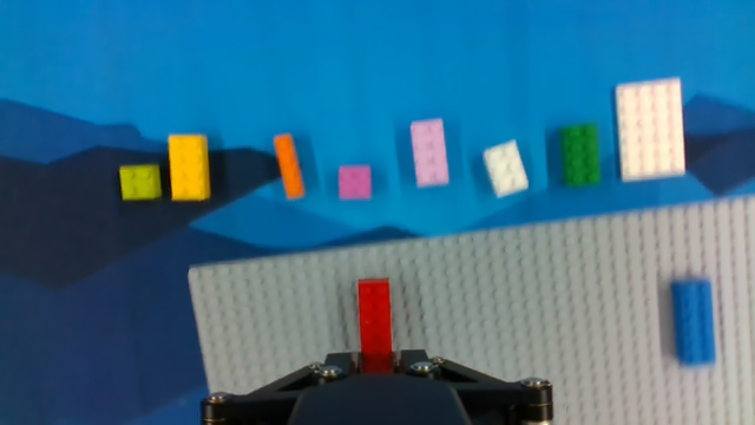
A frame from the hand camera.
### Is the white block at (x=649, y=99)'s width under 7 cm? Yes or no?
Yes

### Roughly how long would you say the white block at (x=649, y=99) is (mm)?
50 mm

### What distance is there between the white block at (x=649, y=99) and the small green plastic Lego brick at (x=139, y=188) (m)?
0.265 m

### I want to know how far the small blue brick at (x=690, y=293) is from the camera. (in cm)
27.8 cm

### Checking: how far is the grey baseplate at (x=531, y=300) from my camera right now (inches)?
11.4 in

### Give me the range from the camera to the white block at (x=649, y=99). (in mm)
275 mm

